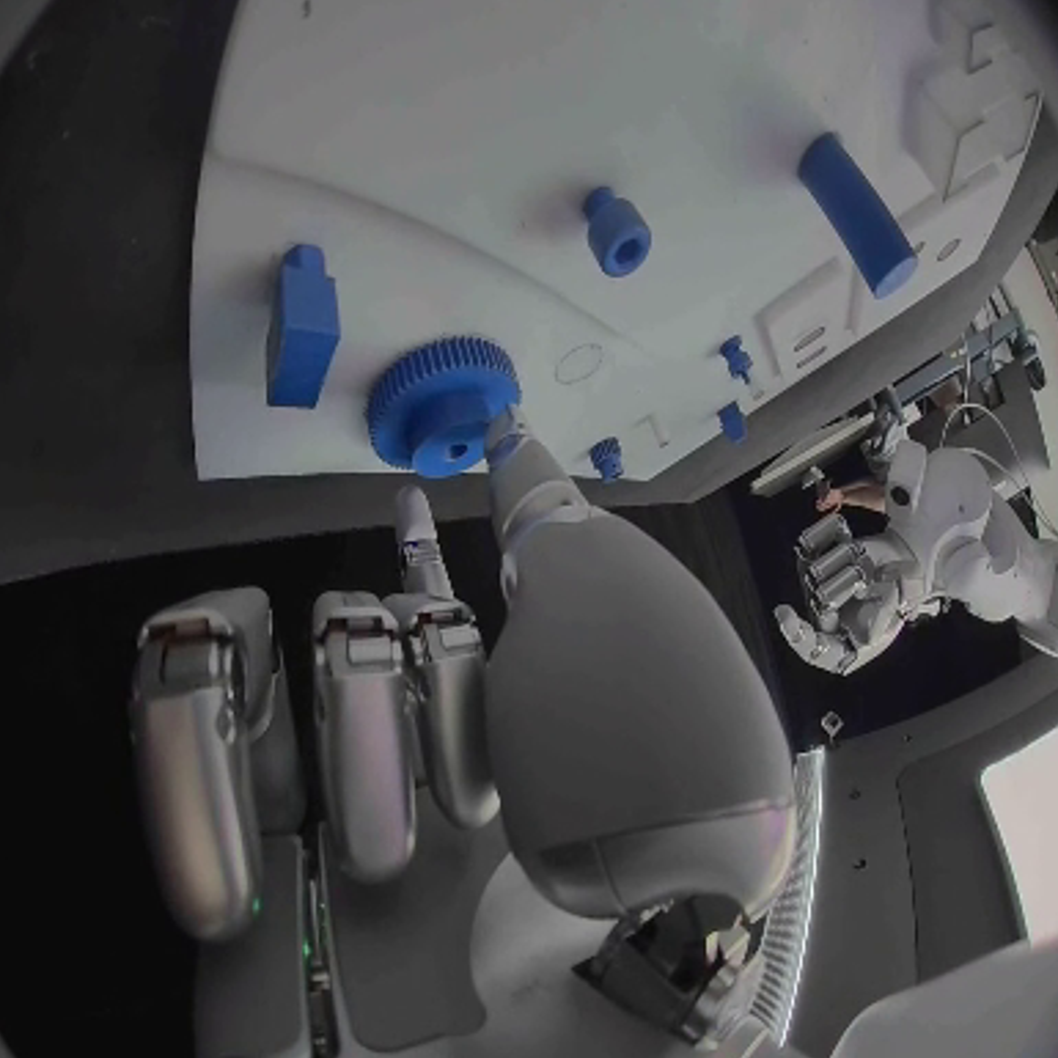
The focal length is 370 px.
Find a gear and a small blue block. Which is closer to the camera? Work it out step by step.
Gear: pixel (441, 405), depth ≈ 12.0 cm
Small blue block: pixel (303, 322), depth ≈ 6.1 cm
Comparison: 6.1 < 12.0
Closer to the camera: small blue block
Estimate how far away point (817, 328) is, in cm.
16.2
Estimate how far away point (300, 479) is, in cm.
15.8
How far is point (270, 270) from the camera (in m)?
0.07
